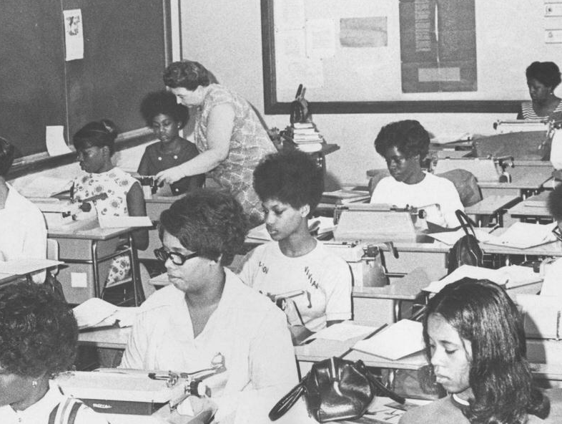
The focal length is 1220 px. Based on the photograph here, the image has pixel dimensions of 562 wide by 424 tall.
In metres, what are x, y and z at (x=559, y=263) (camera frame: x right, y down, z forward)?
(0.90, 0.17, 3.95)

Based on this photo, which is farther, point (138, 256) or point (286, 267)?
point (138, 256)

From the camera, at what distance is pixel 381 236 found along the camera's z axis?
537 cm

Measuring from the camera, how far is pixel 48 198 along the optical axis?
21.0 ft

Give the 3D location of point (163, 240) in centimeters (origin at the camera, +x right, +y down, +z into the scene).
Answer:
(-34, 8, 354)

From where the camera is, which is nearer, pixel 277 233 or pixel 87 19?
pixel 277 233

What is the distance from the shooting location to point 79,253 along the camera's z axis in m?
5.66

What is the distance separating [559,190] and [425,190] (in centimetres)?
196

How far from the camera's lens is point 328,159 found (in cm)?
906

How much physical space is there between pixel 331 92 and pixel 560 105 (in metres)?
1.75

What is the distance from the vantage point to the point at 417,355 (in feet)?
12.1

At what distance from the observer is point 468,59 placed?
864cm

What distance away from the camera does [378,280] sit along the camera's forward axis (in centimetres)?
474

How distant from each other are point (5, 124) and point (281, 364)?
12.5 ft

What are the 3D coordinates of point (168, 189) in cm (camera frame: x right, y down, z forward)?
(-60, -12, 650)

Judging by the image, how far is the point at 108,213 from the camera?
616 cm

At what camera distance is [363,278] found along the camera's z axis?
4.67 m

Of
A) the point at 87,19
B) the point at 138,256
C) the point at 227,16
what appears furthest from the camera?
the point at 227,16

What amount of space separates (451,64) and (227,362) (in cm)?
557

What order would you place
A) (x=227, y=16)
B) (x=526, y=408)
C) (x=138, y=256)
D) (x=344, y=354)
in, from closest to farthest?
(x=526, y=408) → (x=344, y=354) → (x=138, y=256) → (x=227, y=16)

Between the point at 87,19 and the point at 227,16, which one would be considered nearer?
the point at 87,19

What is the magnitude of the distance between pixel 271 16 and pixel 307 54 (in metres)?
0.39

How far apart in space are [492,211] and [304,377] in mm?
2943
